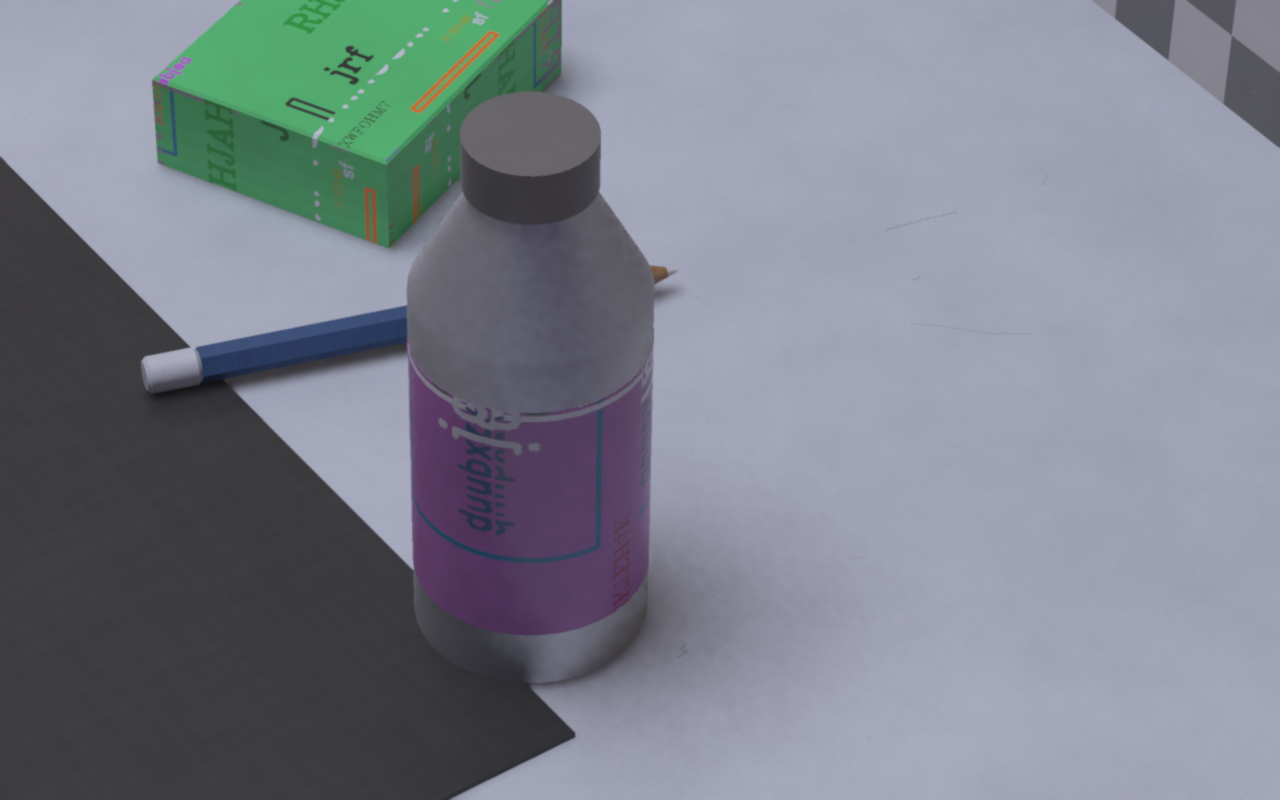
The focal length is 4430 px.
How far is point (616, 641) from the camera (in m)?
1.011
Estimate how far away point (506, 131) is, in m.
0.941
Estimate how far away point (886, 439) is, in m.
1.077
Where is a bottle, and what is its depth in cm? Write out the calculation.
Location: (530, 404)
Opposite edges: (408, 387), (652, 387)
Apparent span = 652 - 408 = 244 px
Physical span ~ 5.4 cm
Distance = focal length * physical span / apparent span = 4430 * 5.4 / 244 = 98.0 cm
